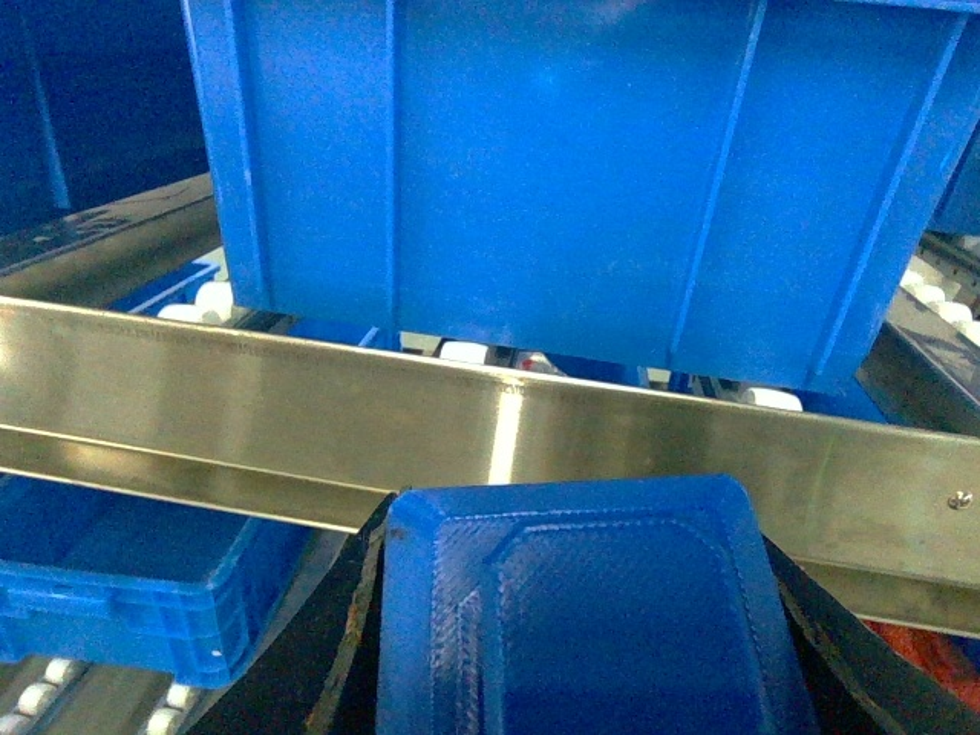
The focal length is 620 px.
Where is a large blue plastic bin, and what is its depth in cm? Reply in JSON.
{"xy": [679, 184], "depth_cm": 26.4}
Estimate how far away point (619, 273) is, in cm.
28.4
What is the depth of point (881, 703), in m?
0.064
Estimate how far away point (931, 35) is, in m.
0.228
